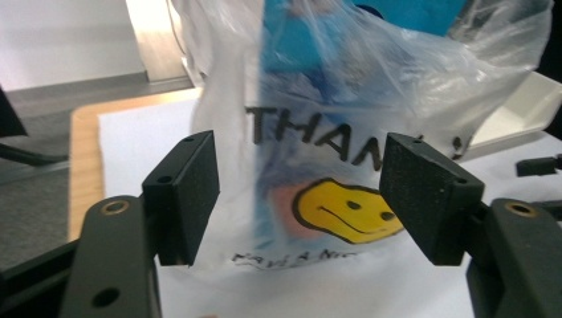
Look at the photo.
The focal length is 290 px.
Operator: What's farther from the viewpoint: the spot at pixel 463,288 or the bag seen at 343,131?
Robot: The spot at pixel 463,288
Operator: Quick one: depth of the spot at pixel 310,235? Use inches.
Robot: 10.4 in
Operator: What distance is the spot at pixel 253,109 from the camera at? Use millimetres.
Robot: 165 mm
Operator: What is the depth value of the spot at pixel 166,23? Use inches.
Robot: 92.6 in
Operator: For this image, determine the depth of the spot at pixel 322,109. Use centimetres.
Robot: 16.7 cm
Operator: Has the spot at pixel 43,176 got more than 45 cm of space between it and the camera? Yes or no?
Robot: Yes
